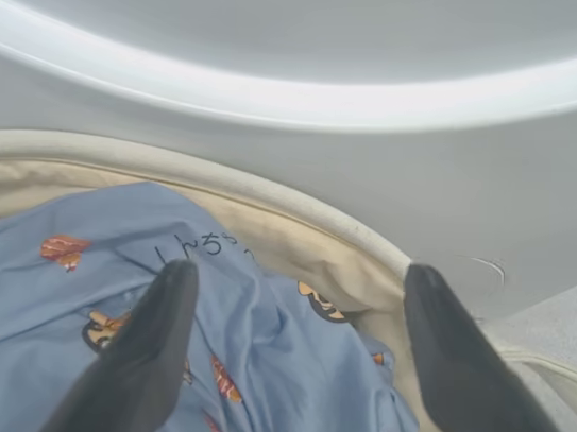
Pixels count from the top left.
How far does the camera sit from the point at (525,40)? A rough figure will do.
0.19 meters

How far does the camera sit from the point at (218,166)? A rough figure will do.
0.22 meters

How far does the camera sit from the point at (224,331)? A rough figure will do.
0.18 meters

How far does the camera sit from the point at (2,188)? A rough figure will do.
0.20 meters

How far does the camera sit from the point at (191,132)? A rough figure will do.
0.21 meters

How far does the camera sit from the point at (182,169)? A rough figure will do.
0.22 meters

